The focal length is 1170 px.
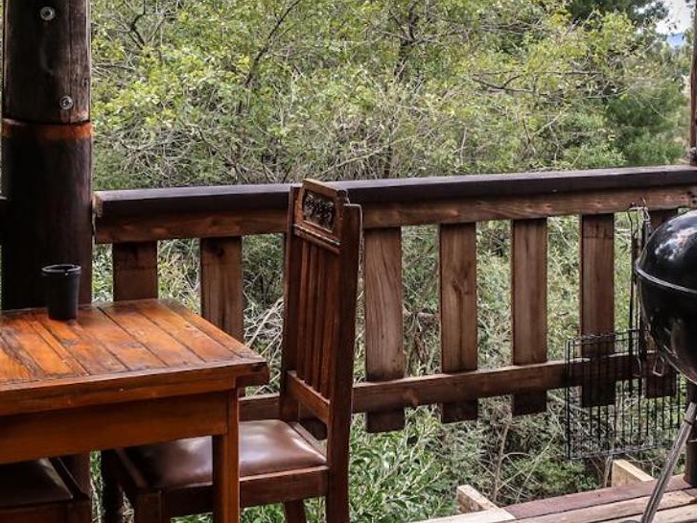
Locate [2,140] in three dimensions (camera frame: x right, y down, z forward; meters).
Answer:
(-0.81, -0.29, 2.86)

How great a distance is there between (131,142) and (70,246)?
20.6 feet

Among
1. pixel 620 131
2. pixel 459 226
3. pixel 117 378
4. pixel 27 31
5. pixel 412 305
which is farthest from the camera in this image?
pixel 620 131

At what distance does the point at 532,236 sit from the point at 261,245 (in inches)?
233

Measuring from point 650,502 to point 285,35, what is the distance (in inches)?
281

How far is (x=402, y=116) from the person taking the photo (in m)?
9.37

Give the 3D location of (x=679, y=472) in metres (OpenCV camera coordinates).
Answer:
(1.16, 0.74, 4.07)

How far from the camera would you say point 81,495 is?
2277 millimetres

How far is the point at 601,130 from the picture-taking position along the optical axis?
34.8ft

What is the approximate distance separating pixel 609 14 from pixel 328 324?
950 centimetres

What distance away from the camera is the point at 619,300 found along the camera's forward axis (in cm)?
443

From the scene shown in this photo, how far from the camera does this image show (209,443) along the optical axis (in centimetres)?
253

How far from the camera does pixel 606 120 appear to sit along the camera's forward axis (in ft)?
36.1

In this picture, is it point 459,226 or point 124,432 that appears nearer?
point 124,432

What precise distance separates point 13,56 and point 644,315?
1.64 meters

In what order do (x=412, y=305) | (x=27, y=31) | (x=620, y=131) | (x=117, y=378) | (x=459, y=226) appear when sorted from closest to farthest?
(x=117, y=378)
(x=27, y=31)
(x=459, y=226)
(x=412, y=305)
(x=620, y=131)

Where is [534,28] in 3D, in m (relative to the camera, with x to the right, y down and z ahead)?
(1.72, -2.15, 10.53)

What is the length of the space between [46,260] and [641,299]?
144 cm

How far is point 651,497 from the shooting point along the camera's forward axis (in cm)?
304

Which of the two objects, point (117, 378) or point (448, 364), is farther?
point (448, 364)

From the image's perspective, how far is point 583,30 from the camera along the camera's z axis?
10.9 meters

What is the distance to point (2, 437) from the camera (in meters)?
2.10

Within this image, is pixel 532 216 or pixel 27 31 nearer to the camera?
pixel 27 31
